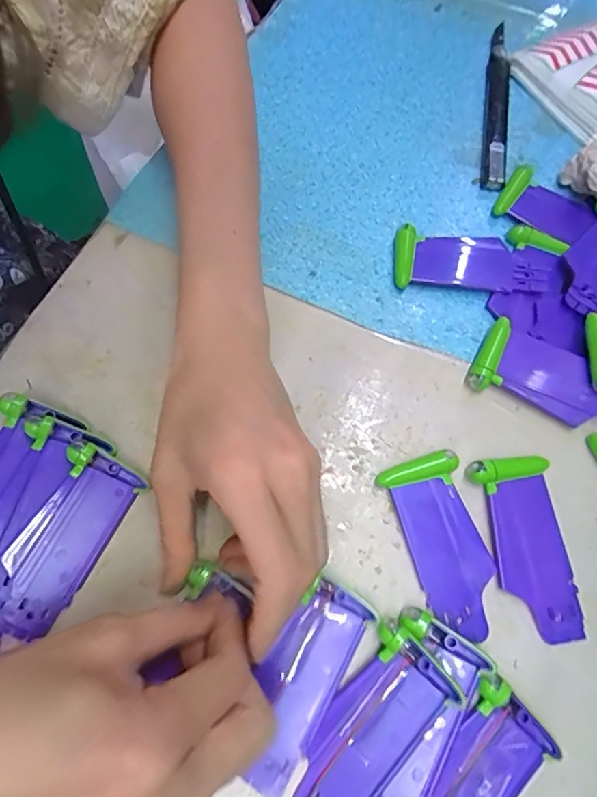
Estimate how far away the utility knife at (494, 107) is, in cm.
33.3
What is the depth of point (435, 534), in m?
0.229
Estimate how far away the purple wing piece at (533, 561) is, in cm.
23.4
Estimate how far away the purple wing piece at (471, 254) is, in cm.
28.3
